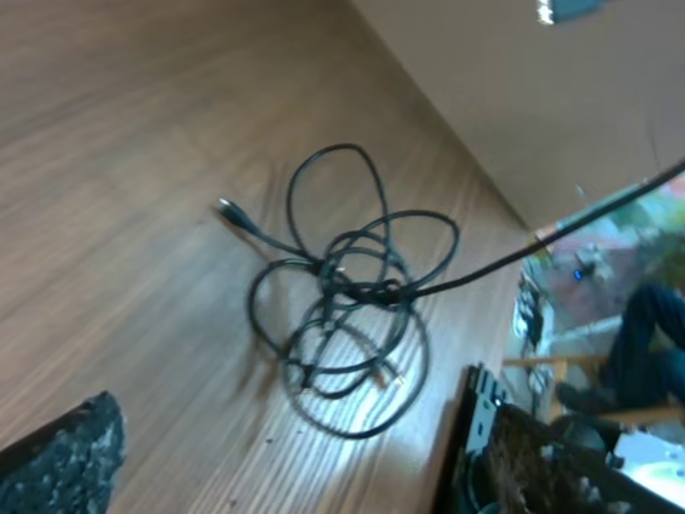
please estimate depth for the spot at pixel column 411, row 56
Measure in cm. 78.9 cm
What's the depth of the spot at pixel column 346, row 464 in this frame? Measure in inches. 16.6 in
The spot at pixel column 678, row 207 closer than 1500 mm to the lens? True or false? False
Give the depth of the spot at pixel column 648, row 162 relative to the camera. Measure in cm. 74.7 cm
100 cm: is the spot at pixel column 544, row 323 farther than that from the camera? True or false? True
